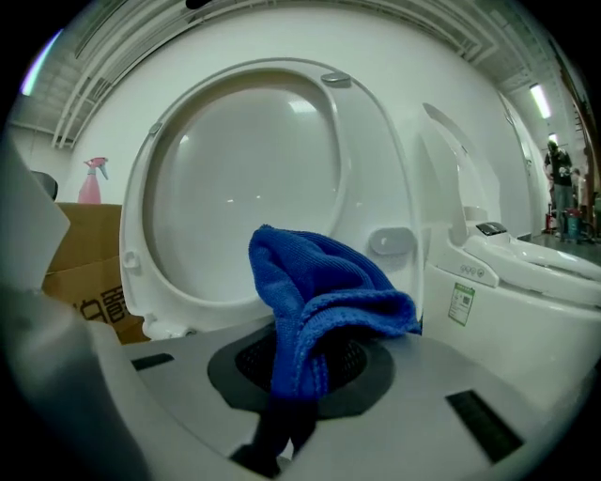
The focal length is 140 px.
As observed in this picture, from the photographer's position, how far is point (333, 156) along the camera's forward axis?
4.80 inches

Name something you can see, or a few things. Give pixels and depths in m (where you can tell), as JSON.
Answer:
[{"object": "blue cloth", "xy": [319, 302]}, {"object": "raised toilet seat", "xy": [247, 193], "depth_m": 0.130}]

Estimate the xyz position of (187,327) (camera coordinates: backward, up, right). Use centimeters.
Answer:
(-12.9, -10.4, -14.3)

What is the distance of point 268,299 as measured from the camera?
0.087 metres

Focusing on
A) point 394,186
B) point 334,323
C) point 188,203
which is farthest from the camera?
point 188,203

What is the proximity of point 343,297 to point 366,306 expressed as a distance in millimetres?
16

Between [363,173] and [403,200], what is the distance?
0.044m

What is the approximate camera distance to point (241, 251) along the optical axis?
0.129m

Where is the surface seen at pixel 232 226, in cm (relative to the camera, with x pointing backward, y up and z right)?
(-13.0, 1.5, -7.0)

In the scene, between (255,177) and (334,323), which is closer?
(334,323)

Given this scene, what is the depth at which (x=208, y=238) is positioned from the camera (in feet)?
0.428

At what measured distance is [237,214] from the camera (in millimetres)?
130

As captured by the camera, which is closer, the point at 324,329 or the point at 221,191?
the point at 324,329

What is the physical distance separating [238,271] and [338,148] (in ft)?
0.505

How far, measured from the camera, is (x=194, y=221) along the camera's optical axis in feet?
0.431

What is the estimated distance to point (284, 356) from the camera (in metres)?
0.073

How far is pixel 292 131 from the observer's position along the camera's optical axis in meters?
0.129

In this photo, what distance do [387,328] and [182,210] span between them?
21.4 centimetres
